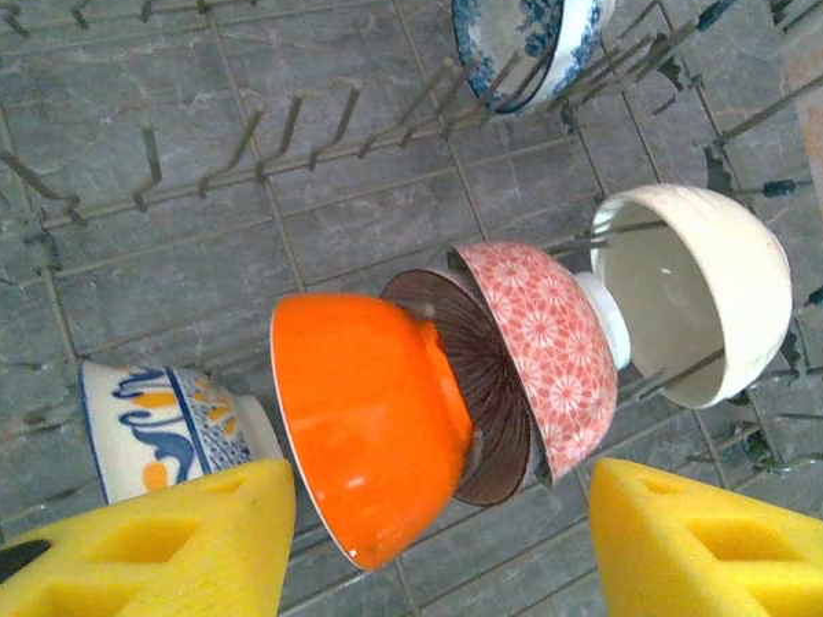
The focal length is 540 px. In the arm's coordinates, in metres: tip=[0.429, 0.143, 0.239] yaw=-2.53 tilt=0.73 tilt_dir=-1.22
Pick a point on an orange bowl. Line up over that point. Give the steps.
Orange bowl: at (377, 421)
Going straight down, the gripper lands at: (379, 452)
Error right in the image ≈ -0.002 m
Error up in the image ≈ 0.010 m
Image right, in the arm's axes = (cos(yaw), sin(yaw)) = (cos(-2.53), sin(-2.53)) = (-0.819, -0.574)
Image up, in the arm's axes = (-sin(yaw), cos(yaw)) = (0.574, -0.819)
Move = error right × image right + error up × image up = -0.002 × (-0.819, -0.574) + 0.010 × (0.574, -0.819) = (0.007, -0.007) m
New position = tip + move = (0.429, 0.143) + (0.007, -0.007) = (0.436, 0.136) m
Length of the move = √(0.007² + (-0.007)²) = 0.010 m
Lined up before the move (within 0.02 m)? 0.010 < 0.02, so yes
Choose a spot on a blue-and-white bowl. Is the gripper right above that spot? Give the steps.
Blue-and-white bowl: at (529, 6)
Going straight down, the gripper lands at: (379, 452)
Error right in the image ≈ 0.089 m
Error up in the image ≈ 0.250 m
Image right, in the arm's axes = (cos(yaw), sin(yaw)) = (cos(-2.53), sin(-2.53)) = (-0.819, -0.574)
Image up, in the arm's axes = (-sin(yaw), cos(yaw)) = (0.574, -0.819)
Move = error right × image right + error up × image up = 0.089 × (-0.819, -0.574) + 0.250 × (0.574, -0.819) = (0.071, -0.256) m
New position = tip + move = (0.429, 0.143) + (0.071, -0.256) = (0.500, -0.113) m
Length of the move = √(0.071² + (-0.256)²) = 0.266 m
Lined up (within 0.02 m)? 0.266 ≥ 0.02, so no
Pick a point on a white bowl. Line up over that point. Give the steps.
White bowl: at (664, 281)
Going straight down, the gripper lands at: (379, 452)
Error right in the image ≈ 0.170 m
Error up in the image ≈ 0.088 m
Image right, in the arm's axes = (cos(yaw), sin(yaw)) = (cos(-2.53), sin(-2.53)) = (-0.819, -0.574)
Image up, in the arm's axes = (-sin(yaw), cos(yaw)) = (0.574, -0.819)
Move = error right × image right + error up × image up = 0.170 × (-0.819, -0.574) + 0.088 × (0.574, -0.819) = (-0.089, -0.170) m
New position = tip + move = (0.429, 0.143) + (-0.089, -0.170) = (0.340, -0.027) m
Length of the move = √((-0.089)² + (-0.170)²) = 0.192 m
Lined up before the move (within 0.02 m)? 0.192 ≥ 0.02, so no
